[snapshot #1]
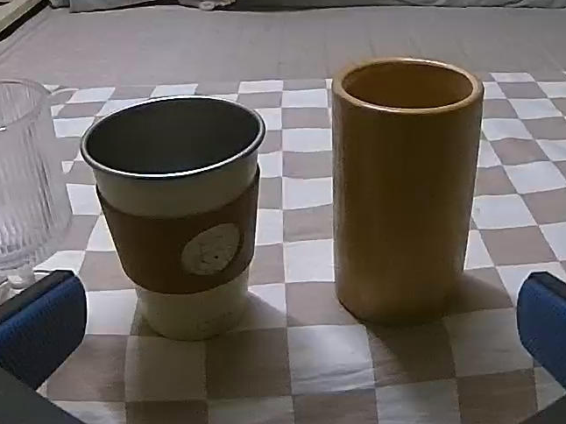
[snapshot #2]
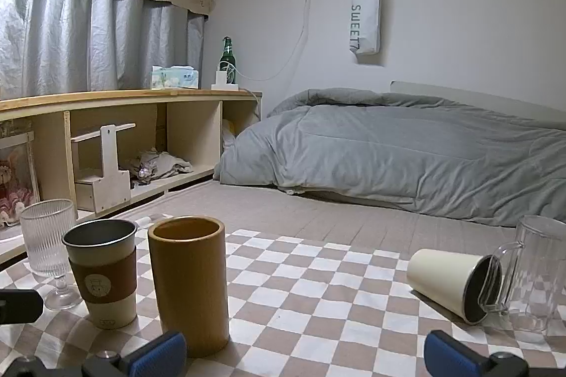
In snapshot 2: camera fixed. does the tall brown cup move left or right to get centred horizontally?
Right
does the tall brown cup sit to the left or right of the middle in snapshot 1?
Right
